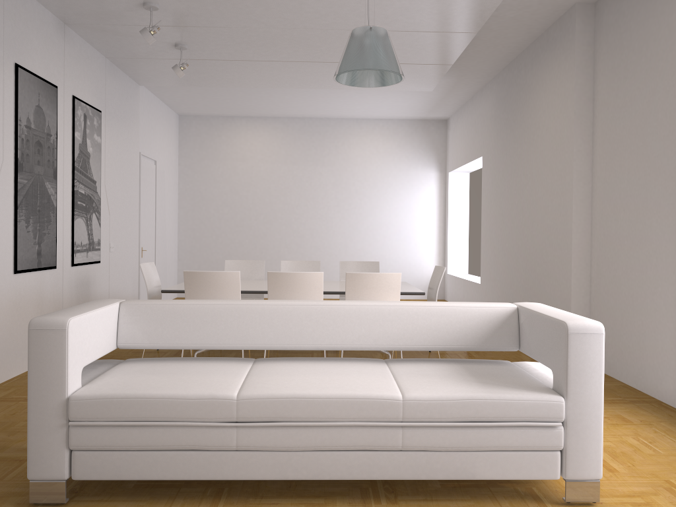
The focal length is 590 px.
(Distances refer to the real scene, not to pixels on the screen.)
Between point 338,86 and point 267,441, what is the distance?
21.0ft

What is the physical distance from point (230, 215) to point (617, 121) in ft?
25.1

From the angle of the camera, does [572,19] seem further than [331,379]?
Yes

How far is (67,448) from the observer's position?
2.62 metres

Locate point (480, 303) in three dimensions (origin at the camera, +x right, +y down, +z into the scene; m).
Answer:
(0.82, 0.36, 3.38)

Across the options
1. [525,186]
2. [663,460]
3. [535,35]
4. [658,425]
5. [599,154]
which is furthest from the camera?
[525,186]

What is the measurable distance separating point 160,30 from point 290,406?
476 cm

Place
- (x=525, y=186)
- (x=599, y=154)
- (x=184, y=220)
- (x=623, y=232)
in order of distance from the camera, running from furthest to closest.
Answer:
1. (x=184, y=220)
2. (x=525, y=186)
3. (x=599, y=154)
4. (x=623, y=232)

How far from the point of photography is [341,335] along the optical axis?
10.7ft

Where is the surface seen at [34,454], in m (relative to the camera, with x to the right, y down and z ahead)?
(-1.35, 0.95, 2.61)

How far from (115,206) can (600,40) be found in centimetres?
578

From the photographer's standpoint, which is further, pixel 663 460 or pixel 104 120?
pixel 104 120

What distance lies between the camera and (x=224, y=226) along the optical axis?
11.3 meters

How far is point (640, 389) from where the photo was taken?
4.76 meters

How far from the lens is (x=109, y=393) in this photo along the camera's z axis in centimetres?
263

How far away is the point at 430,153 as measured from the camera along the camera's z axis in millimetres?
11390

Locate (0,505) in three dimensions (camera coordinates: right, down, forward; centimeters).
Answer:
(-152, 119, 264)

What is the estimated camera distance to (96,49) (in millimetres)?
6687

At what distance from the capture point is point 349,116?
36.6ft

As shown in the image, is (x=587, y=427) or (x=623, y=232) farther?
(x=623, y=232)

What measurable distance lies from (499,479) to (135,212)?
22.0ft

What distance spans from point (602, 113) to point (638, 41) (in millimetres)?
765

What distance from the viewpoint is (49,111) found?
5.52 meters
